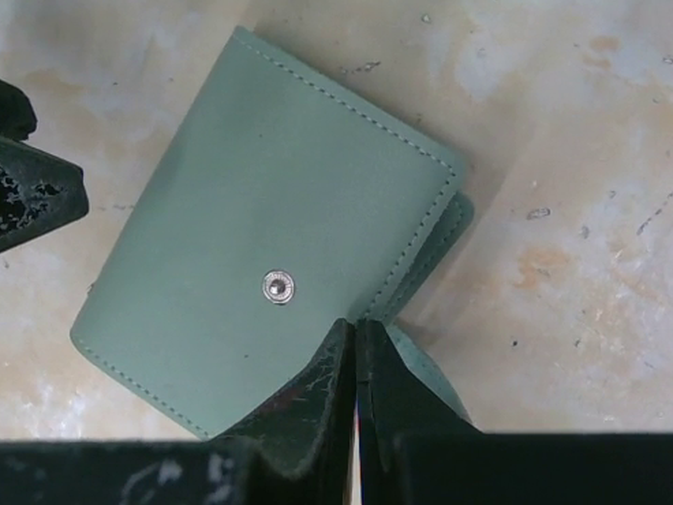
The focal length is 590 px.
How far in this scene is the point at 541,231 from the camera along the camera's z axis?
0.155m

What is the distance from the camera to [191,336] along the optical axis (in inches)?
6.61

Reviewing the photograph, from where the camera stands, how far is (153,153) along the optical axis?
0.180m

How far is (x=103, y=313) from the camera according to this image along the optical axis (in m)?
0.177

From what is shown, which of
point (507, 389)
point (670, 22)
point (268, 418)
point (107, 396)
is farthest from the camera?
point (107, 396)

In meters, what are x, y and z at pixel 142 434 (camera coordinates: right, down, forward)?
(-0.063, 0.060, 0.198)

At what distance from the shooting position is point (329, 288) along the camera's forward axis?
0.154 metres

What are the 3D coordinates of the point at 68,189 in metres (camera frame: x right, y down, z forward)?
(-0.056, -0.013, 0.128)

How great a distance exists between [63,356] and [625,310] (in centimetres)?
17.5

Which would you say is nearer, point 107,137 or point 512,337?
point 512,337

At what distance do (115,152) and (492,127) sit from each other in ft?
0.367

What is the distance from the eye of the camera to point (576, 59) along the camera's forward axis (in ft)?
0.478

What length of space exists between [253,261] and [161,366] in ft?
0.142

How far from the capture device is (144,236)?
0.553ft

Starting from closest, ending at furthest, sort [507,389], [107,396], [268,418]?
[268,418] → [507,389] → [107,396]

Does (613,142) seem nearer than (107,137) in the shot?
Yes

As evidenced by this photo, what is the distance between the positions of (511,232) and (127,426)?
138 millimetres

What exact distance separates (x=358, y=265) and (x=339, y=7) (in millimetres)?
70

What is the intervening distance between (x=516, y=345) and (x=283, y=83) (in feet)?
0.310

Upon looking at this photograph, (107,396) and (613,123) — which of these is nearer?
(613,123)

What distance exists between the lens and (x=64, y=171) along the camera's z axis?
0.126 meters

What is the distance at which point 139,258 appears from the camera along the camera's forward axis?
6.69 inches

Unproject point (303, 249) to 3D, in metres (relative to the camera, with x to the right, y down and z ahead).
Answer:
(-0.008, -0.001, 0.154)
